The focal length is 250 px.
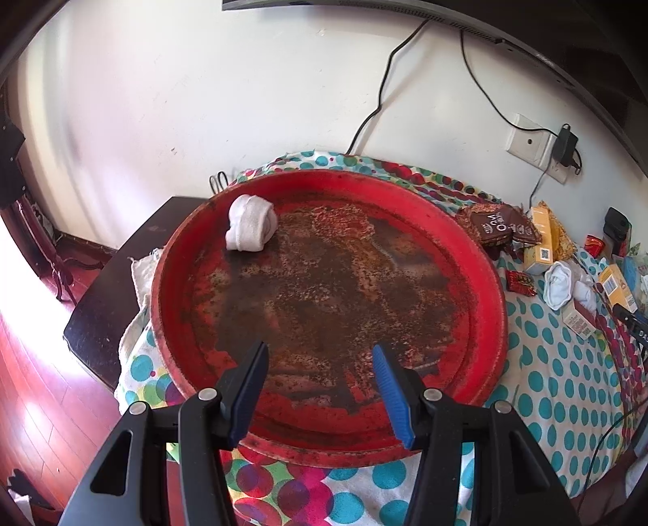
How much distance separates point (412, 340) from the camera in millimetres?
198

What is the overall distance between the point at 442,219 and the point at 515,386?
20.9cm

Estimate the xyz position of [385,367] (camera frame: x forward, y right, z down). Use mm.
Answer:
(96, 27, 36)

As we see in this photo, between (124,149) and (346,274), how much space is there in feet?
2.580

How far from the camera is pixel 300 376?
17.3cm

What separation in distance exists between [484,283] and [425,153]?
0.971 ft

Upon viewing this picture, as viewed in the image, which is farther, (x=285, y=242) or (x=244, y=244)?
(x=285, y=242)

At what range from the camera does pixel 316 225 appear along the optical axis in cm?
29.0

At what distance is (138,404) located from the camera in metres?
0.061

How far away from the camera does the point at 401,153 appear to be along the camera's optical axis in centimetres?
40.4

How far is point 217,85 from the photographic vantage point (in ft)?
1.183

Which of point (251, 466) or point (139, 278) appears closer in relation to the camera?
point (251, 466)

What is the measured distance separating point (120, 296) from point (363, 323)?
0.452 m

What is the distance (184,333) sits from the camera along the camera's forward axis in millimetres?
181

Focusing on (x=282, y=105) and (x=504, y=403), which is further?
(x=282, y=105)

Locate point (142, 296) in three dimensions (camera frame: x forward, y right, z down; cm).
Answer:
(37.1, -32.5, 3.1)

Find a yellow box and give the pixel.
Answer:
(542, 225)

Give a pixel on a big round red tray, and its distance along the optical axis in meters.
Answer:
[482,263], 0.225 meters

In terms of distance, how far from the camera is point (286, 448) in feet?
0.352
